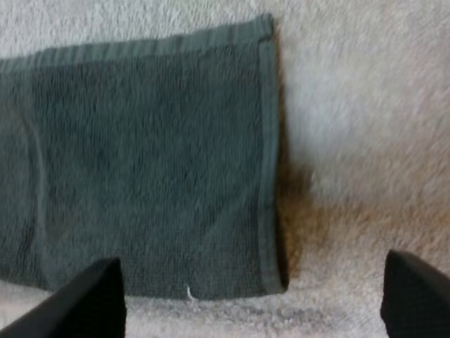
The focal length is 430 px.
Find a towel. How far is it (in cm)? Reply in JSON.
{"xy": [139, 144], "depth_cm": 24.7}
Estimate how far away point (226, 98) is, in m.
0.228
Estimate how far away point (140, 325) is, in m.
0.262
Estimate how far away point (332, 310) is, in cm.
21.9
